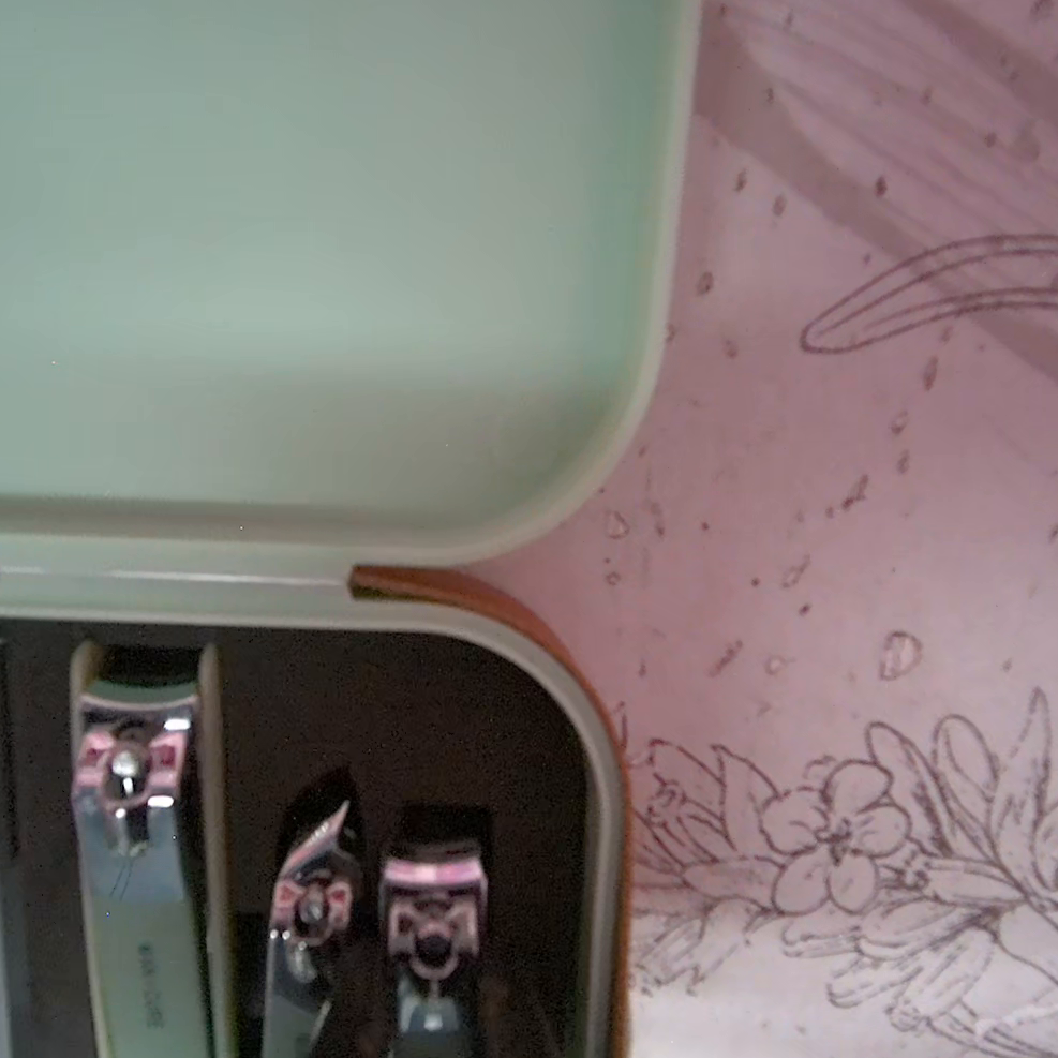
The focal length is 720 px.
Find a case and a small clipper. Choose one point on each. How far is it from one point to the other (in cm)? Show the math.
Case: pixel (163, 261), depth ≈ 8.2 cm
Small clipper: pixel (135, 753), depth ≈ 8.8 cm
Offset in the image plane ≈ 5.4 cm
Depth offset = 8.8 - 8.2 = 0.6 cm
Total distance = √(offset in the image plane² + depth offset²) = √(5.4² + 0.6²) = 5.4 cm
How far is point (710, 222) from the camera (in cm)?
9.4
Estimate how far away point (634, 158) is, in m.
0.080
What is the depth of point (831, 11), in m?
0.090
